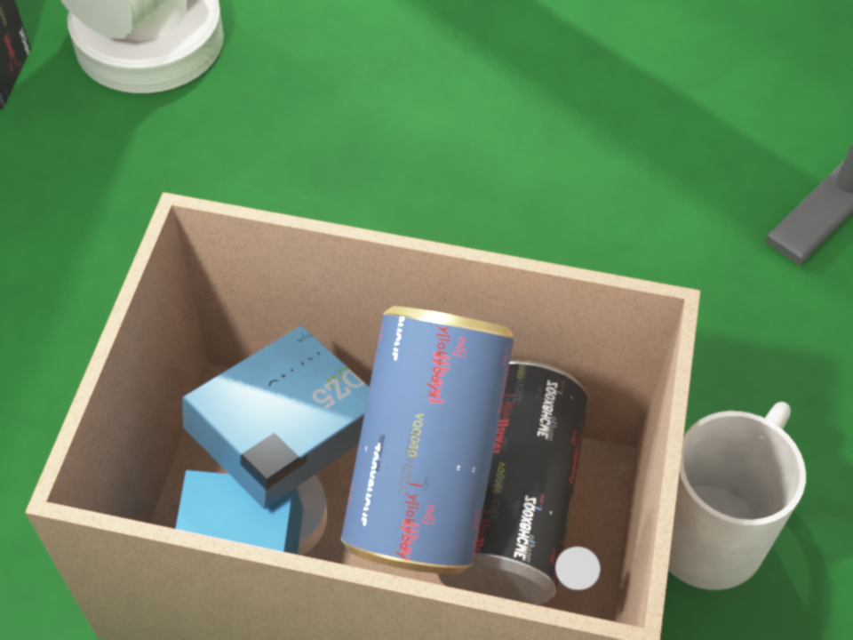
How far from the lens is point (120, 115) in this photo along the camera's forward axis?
0.965 m

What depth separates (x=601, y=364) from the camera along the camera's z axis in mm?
739

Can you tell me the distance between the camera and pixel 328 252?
705 mm

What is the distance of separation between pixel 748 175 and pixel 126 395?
50.1 cm

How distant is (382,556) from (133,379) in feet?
0.618

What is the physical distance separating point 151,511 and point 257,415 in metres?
0.129

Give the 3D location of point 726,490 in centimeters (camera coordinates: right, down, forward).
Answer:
(18.8, 10.7, 79.2)

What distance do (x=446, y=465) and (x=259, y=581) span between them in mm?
107

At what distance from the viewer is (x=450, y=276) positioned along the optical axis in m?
0.699

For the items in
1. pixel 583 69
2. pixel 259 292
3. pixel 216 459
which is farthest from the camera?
pixel 583 69

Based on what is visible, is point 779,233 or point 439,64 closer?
point 779,233

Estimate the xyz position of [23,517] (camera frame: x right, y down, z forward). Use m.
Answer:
(-0.248, 0.122, 0.778)

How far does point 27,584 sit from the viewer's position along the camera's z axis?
0.754m

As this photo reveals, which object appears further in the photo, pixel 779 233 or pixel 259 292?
pixel 779 233

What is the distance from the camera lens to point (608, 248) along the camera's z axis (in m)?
0.902

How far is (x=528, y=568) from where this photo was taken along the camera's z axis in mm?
639

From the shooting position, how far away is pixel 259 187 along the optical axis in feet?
3.044

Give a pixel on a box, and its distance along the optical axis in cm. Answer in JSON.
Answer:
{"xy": [278, 415], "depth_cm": 69.2}

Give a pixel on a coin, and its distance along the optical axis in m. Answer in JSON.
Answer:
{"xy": [577, 568], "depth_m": 0.651}
